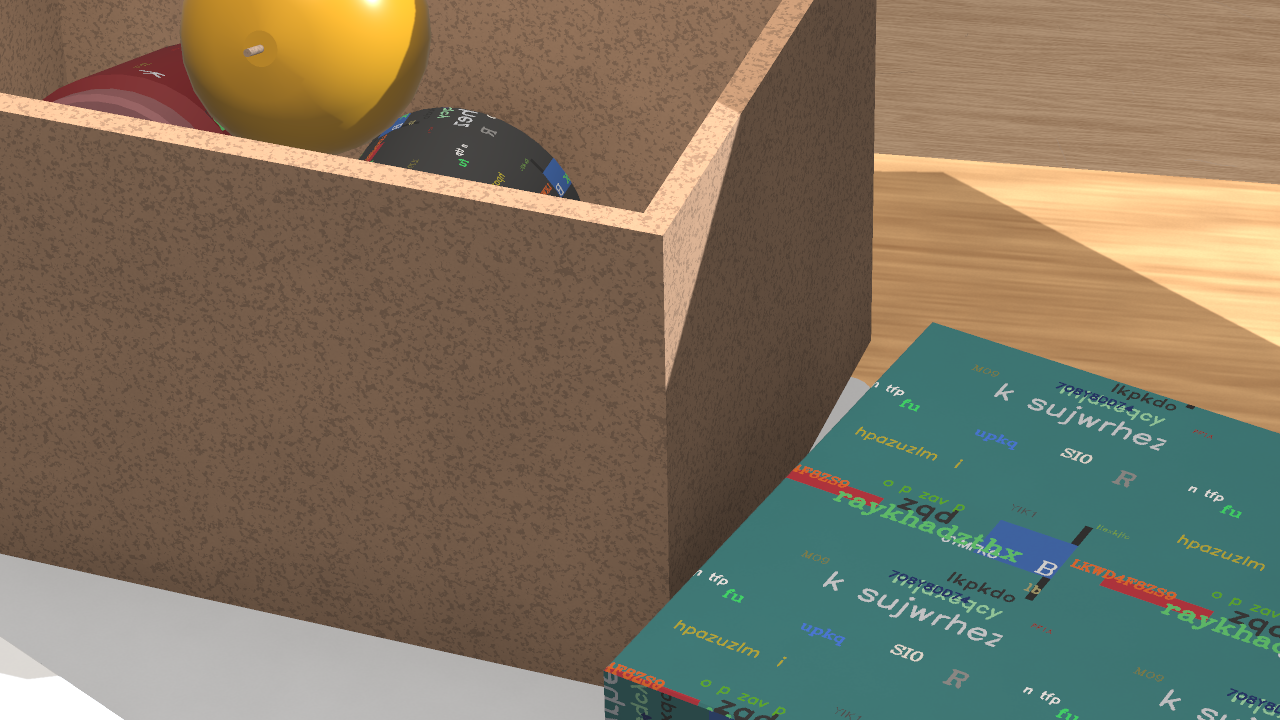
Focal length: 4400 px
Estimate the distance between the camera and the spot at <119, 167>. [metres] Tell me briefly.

Maybe 1.29 m.

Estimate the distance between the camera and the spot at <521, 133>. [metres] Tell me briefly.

Maybe 1.44 m.

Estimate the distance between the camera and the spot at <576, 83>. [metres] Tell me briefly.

Maybe 1.46 m.

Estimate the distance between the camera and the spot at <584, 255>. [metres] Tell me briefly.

Maybe 1.25 m.

